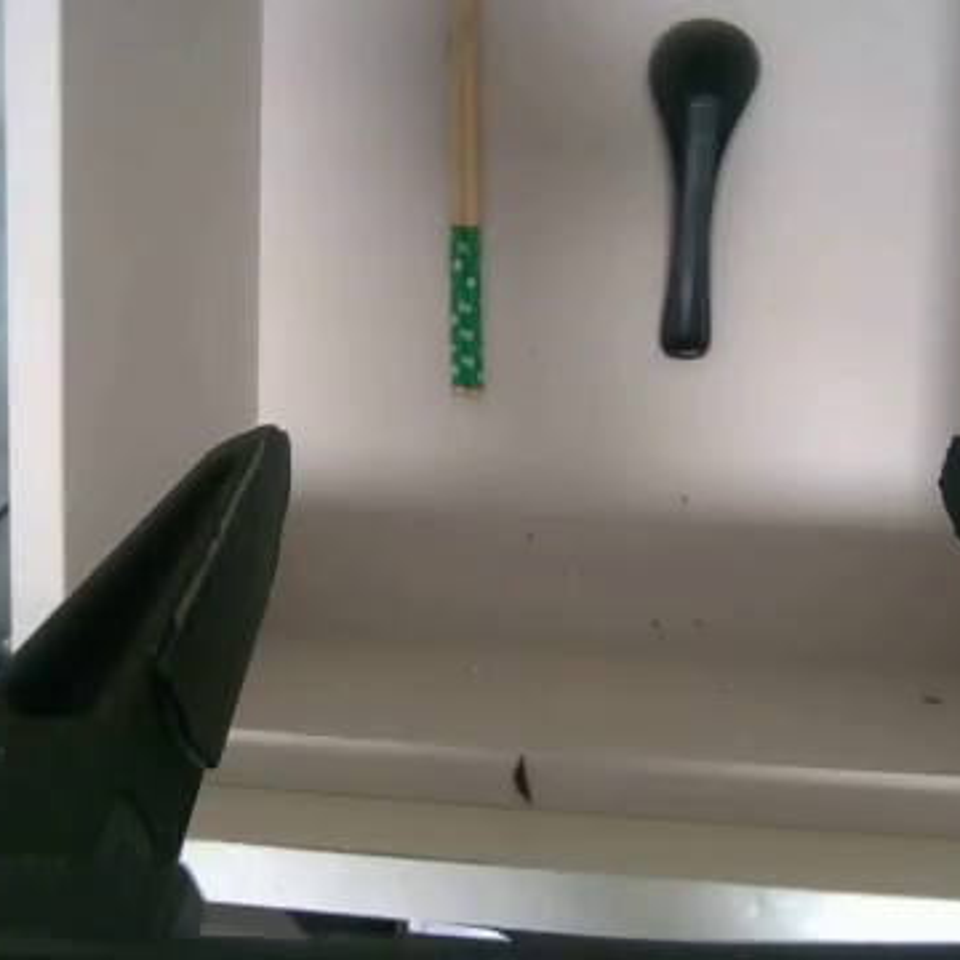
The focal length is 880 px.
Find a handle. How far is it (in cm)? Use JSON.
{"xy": [684, 334], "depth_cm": 38.3}
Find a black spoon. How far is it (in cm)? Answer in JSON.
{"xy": [702, 54], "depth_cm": 37.3}
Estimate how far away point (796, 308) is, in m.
0.392
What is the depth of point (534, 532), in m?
0.401
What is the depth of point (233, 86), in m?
0.369
